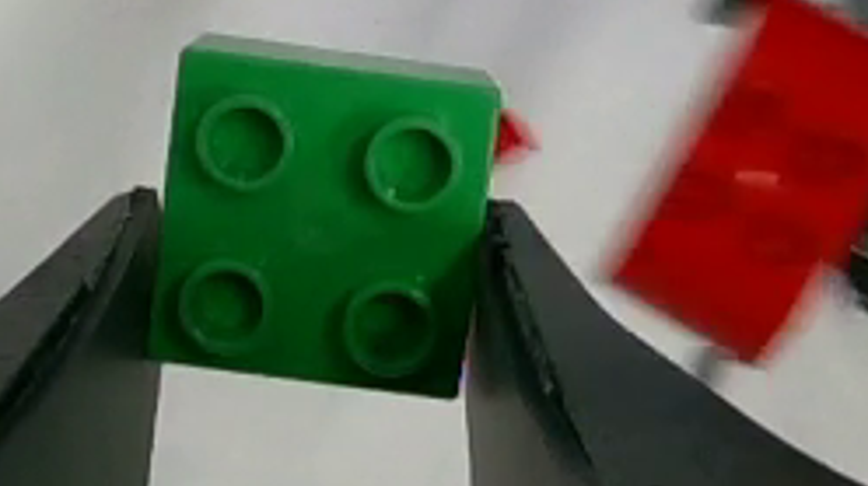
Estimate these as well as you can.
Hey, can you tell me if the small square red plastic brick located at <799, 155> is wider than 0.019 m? yep
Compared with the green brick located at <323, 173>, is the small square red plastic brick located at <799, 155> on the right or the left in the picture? right
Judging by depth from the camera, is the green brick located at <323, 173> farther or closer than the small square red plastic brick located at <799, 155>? closer
